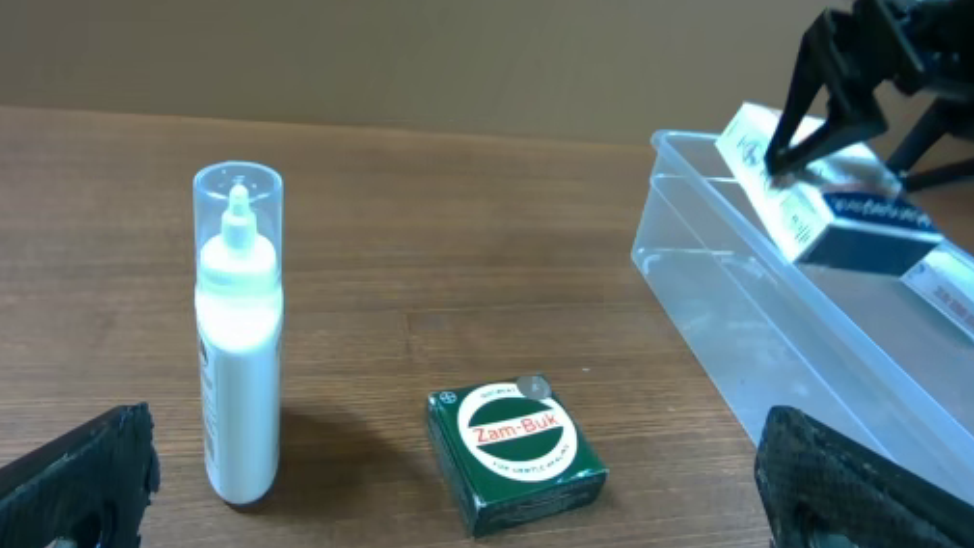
What left/right and up/down correction puts the green Zam-Buk box at [525, 473] dead ahead of the jaws, in cm?
right by 2.8, down by 14.5
how far till the fingertips are even with the bottle at [238, 188]
(in cm)
11.7
am I lined up on the bottle at [238, 188] to within 4 centimeters
No
In the direction the gripper is pointing, how far off is the green Zam-Buk box at [525, 473], in cm?
12.1
